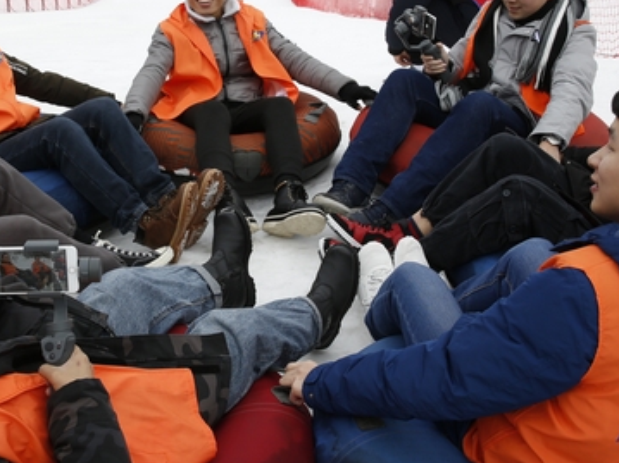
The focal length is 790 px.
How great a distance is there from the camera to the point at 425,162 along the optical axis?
314 cm

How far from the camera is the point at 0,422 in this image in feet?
4.48

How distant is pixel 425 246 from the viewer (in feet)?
8.80

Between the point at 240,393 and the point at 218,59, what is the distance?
2275 mm

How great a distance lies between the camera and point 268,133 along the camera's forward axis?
356 cm

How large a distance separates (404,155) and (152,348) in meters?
1.98

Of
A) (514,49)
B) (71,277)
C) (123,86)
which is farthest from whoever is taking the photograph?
(123,86)

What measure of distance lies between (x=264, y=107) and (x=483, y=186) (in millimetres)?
1214

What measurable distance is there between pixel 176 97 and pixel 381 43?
4485 millimetres

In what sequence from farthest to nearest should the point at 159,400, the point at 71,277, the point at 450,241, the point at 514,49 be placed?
1. the point at 514,49
2. the point at 450,241
3. the point at 159,400
4. the point at 71,277

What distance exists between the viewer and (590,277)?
56.5 inches

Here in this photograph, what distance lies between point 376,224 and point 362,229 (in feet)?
0.48

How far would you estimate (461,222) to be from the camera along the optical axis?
8.68 feet

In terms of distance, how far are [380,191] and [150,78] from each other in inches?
47.4

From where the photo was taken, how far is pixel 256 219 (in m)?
3.47

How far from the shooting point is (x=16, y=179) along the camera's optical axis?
271cm

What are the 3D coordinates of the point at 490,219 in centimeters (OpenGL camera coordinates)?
(56, 4, -259)

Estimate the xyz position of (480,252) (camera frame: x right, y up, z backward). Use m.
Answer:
(0.54, -0.06, -2.63)

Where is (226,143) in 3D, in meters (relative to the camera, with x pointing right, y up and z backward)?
(-0.37, 0.39, -3.45)

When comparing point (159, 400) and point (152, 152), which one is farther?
point (152, 152)

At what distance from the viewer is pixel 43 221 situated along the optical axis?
273 cm

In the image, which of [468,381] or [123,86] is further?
[123,86]
